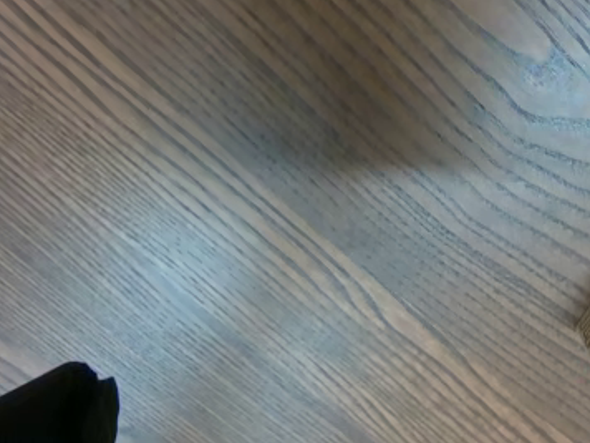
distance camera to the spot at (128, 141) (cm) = 24.4
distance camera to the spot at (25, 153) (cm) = 25.7
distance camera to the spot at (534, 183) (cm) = 21.5
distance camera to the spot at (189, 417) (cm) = 30.1
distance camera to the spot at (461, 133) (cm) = 21.3
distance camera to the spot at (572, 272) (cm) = 22.7
